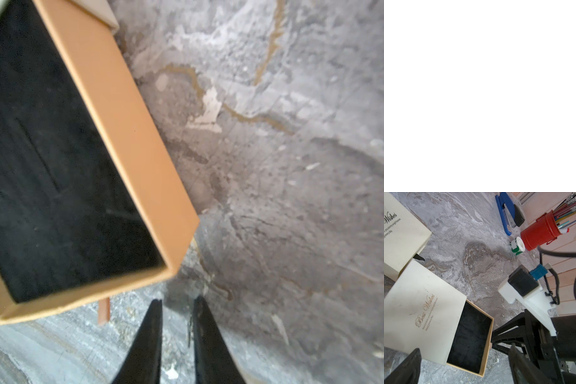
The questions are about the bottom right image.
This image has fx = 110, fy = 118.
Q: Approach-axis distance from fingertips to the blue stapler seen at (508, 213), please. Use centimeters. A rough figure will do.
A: 38cm
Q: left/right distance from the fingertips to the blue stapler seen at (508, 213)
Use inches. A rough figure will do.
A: 6in right
